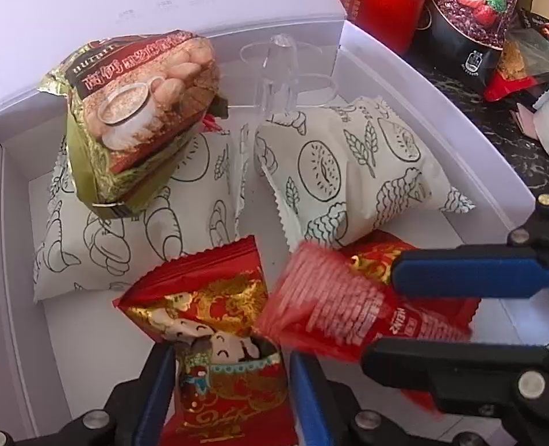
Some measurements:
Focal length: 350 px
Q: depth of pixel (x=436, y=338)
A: Roughly 4.5 inches.
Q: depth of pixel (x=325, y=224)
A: Roughly 5.6 inches.
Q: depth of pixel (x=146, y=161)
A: Roughly 4.2 inches.
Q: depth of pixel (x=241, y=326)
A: Roughly 4.5 inches.
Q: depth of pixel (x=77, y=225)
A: Roughly 4.7 inches.
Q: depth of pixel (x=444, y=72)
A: Roughly 11.7 inches.
